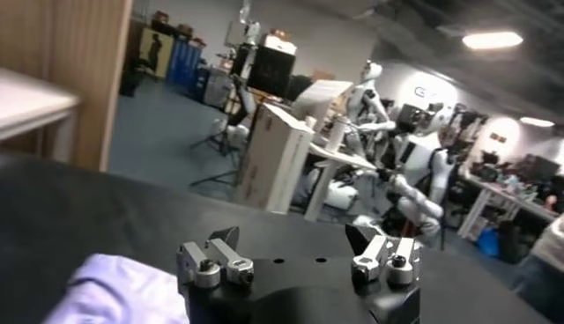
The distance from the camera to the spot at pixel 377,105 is 2.8 m.
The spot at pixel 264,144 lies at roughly 1.6 m from the camera.
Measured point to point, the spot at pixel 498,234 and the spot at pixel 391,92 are 4.0 m apart.
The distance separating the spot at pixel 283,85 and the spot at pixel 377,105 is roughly 1.1 m.
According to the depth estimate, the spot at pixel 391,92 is 6.5 m from the camera.
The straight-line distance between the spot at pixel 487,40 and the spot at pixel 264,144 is 6.2 m.
